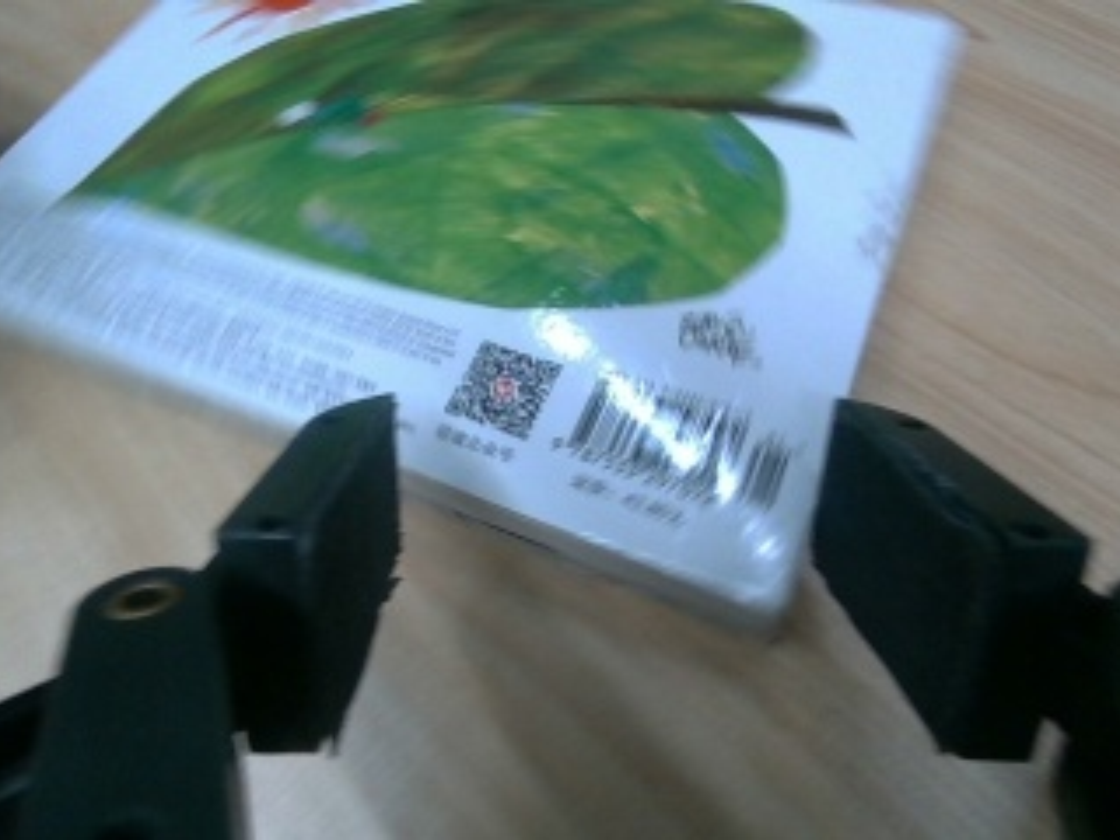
- Which of the barcode at (656,432) and the book at (523,211) is at the greater distance from the camera?
- the book
- Give an estimate of the overall length of the barcode at (656,432). Roughly is fine.
- approx. 3 centimeters
- distance from camera to the QR code at (502,393)? Roughly is fine.
- approx. 12 centimeters
- Test: the QR code at (502,393) width greater than 3 centimeters?
- no
- What's the 3D distance the barcode at (656,432) to the book at (523,211)? Roughly is fine.
- approx. 5 centimeters
